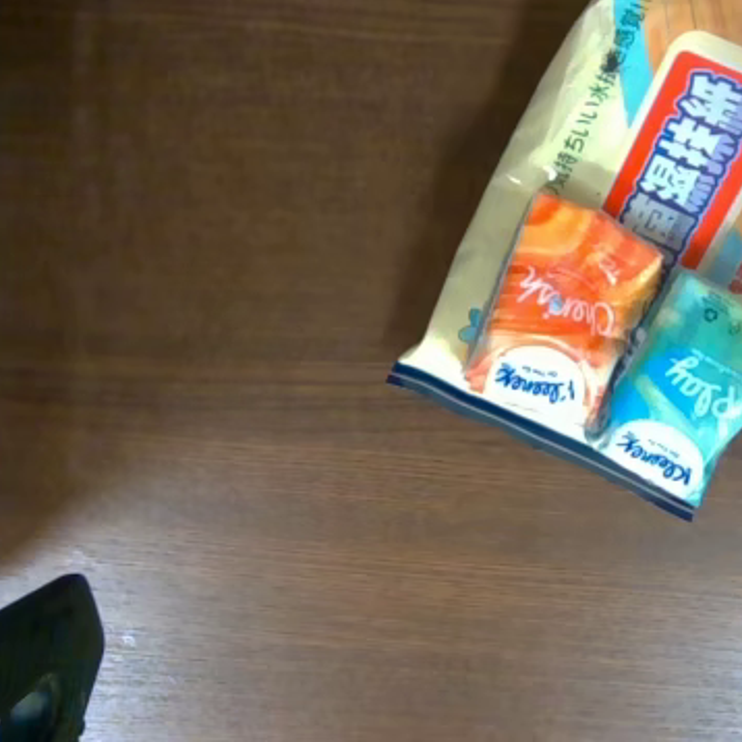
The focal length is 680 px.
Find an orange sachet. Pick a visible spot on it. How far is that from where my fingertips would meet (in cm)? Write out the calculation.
Where the fingertips would meet: at (428, 608), depth ≈ 9.5 cm
Orange sachet: at (579, 284), depth ≈ 24.1 cm
Ahead = object depth - fingertip depth = 24.1 - 9.5 = 14.6 cm
Right of the fingertips ≈ 5.2 cm
Down from the fingertips ≈ -6.4 cm
Distance = sqrt(ahead^2 + right^2 + down^2) = sqrt(14.6^2 + 5.2^2 + (-6.4)^2) = 16.8 cm
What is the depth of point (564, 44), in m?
0.26
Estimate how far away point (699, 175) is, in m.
0.25
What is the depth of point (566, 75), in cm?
25.1
